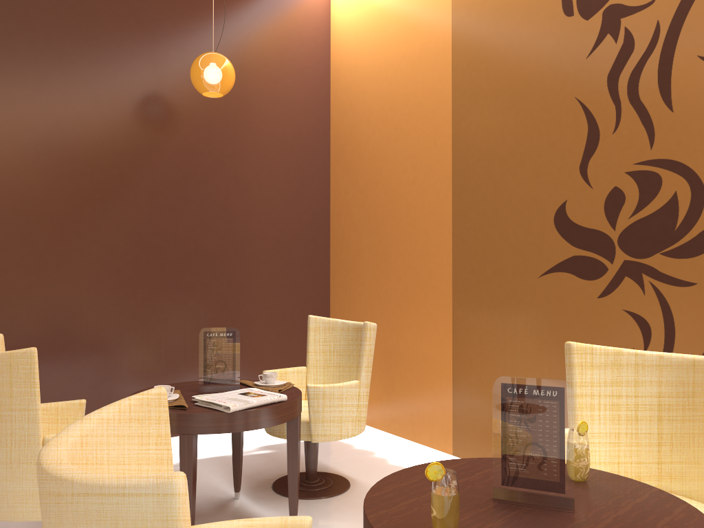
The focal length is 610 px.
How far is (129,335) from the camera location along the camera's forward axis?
4283 mm

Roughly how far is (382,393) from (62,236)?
252cm

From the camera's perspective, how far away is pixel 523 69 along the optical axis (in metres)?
3.56

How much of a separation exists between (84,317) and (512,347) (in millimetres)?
2793

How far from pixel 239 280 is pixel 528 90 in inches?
101

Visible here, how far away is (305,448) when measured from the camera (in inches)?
146

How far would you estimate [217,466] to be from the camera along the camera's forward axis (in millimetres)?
4104

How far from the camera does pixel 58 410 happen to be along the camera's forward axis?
9.59 ft

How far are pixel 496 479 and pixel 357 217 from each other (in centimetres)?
346

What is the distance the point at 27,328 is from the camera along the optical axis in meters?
3.86

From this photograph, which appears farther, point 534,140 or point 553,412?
point 534,140

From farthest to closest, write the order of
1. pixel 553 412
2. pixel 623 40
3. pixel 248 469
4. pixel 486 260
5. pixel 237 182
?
pixel 237 182
pixel 248 469
pixel 486 260
pixel 623 40
pixel 553 412

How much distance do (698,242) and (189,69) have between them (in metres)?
3.60

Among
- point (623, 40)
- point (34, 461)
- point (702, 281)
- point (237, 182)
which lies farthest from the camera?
point (237, 182)

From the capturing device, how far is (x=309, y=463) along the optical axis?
3.70 meters

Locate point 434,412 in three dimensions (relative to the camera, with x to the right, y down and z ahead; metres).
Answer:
(0.56, 1.02, 4.17)

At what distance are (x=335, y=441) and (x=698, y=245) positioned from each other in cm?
298

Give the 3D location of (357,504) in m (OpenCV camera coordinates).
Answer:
(0.03, 1.35, 3.43)

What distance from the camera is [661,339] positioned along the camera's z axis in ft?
9.42

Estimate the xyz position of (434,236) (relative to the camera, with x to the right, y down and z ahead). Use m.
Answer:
(0.56, -0.19, 4.19)

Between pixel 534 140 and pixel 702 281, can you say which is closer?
pixel 702 281

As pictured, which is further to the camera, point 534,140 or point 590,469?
point 534,140

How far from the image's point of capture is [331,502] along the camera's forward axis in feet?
11.3
